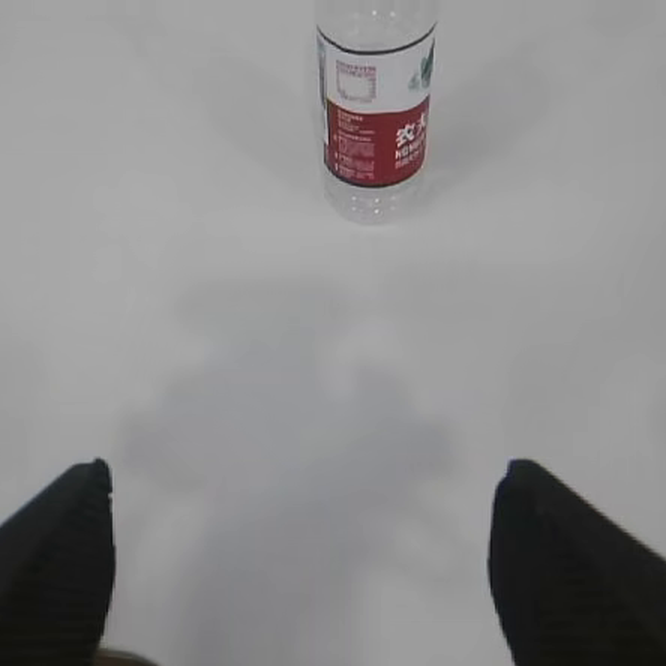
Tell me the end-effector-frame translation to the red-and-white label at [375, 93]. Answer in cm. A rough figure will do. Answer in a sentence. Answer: Move 5 centimeters right, 3 centimeters up and 30 centimeters forward.
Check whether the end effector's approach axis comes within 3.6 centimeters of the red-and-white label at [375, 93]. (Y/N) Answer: N
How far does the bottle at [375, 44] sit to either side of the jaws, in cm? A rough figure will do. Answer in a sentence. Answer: My estimate is 4 centimeters right.
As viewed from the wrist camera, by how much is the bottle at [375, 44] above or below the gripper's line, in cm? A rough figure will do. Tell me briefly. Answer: Estimate: 5 centimeters up.
